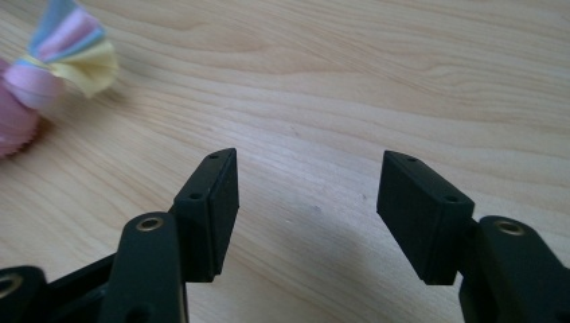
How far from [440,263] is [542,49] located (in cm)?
17.2

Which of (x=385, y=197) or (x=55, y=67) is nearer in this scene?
(x=385, y=197)

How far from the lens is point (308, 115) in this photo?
6.18 inches

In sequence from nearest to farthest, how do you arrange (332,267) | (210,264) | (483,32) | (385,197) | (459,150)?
(210,264) → (385,197) → (332,267) → (459,150) → (483,32)

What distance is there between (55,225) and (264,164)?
0.336 ft

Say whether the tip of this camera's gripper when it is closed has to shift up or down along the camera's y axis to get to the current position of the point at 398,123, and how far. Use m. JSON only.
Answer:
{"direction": "up", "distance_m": 0.026}

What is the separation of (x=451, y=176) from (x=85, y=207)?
175 millimetres

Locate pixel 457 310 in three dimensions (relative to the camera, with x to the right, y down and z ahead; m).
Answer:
(0.067, 0.058, 0.112)

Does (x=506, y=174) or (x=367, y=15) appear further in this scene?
(x=367, y=15)

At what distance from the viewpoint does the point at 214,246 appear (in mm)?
74

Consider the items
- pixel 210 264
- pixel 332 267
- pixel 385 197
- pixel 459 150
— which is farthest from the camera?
pixel 459 150

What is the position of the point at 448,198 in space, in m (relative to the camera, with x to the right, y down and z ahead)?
(0.040, 0.009, 0.072)

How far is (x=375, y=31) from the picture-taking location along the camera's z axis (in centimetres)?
18.3

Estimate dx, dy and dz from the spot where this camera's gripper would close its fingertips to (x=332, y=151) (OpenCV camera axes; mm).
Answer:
(15, -11, 34)

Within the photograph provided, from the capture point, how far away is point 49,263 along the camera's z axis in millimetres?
129

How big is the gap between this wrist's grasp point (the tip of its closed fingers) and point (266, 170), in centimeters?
3.6

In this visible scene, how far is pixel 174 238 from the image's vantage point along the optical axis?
6.2 cm

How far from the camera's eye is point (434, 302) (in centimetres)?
11.4

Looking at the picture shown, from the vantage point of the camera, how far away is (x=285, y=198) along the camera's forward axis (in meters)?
0.136

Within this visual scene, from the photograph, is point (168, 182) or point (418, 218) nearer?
point (418, 218)

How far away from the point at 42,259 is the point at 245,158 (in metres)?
0.101

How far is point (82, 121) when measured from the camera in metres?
0.164

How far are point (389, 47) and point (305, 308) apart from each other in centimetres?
15.1

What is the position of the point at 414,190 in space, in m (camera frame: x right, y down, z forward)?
(0.036, 0.008, 0.080)

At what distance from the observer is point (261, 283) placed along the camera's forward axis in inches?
4.74

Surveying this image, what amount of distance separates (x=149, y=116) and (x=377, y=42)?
0.141 metres

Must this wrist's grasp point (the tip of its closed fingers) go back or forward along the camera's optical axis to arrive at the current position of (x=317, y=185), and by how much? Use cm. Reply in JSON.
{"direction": "forward", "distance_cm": 2.6}
